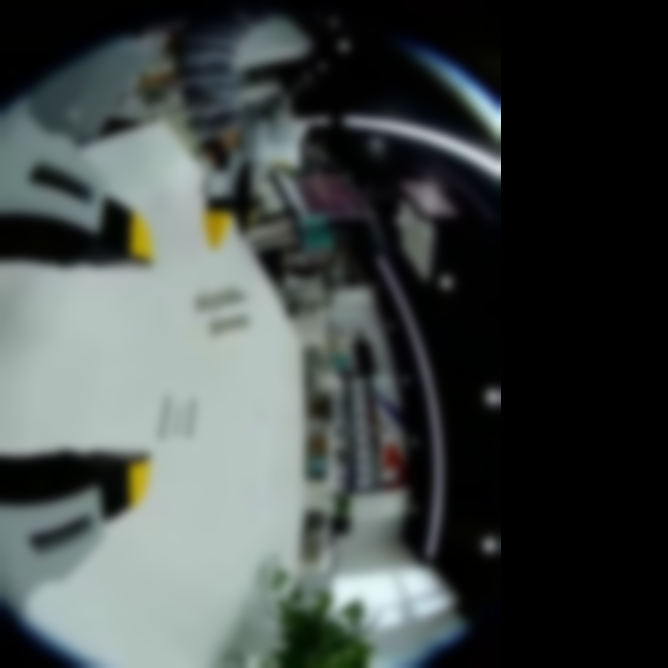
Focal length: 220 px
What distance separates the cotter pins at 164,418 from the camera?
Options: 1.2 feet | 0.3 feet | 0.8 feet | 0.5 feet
0.8 feet
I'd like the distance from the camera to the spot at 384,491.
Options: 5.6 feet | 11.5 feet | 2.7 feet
11.5 feet
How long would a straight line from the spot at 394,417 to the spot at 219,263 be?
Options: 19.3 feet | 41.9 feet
19.3 feet
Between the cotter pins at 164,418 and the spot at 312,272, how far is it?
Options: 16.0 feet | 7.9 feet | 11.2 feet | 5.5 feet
7.9 feet
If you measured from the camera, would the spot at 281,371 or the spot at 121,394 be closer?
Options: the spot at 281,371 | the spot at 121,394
the spot at 121,394
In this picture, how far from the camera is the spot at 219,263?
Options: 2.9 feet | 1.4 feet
1.4 feet
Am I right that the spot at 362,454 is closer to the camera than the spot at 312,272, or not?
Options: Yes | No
No
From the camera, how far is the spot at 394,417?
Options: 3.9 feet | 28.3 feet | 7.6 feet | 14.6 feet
14.6 feet
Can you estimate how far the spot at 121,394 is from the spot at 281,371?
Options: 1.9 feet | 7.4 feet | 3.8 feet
1.9 feet
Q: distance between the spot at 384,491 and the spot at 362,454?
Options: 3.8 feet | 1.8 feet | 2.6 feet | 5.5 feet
3.8 feet
